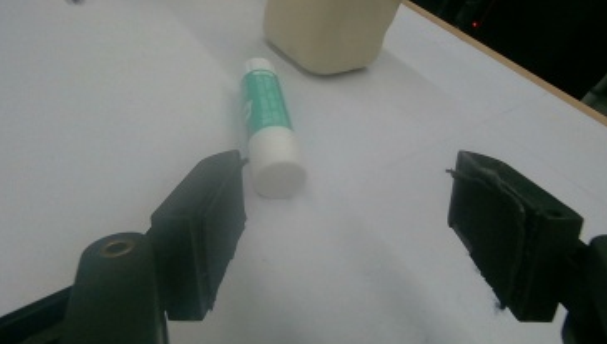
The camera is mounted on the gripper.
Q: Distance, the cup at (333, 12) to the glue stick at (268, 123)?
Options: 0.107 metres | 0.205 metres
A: 0.107 metres
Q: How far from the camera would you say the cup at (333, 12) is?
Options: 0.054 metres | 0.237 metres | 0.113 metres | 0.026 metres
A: 0.237 metres
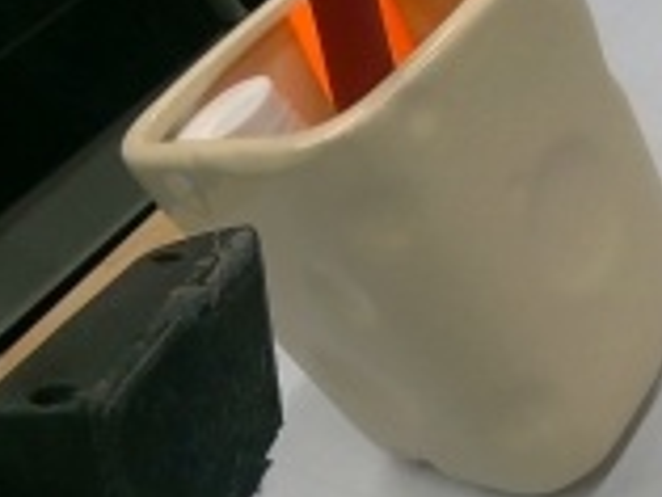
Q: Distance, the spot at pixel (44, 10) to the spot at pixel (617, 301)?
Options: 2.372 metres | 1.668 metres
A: 1.668 metres
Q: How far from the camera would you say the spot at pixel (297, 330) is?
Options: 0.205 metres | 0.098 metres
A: 0.205 metres
